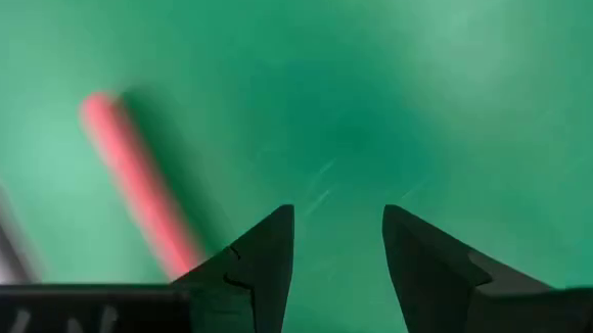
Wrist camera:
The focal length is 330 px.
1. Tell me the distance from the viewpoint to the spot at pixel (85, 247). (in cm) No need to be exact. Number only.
16
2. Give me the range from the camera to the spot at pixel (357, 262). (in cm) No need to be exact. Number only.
13
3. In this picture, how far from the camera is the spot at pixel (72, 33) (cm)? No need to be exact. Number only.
14
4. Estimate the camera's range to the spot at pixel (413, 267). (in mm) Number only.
80
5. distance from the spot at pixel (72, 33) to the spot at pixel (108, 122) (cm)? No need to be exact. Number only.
4
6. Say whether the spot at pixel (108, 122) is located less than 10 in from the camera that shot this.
yes
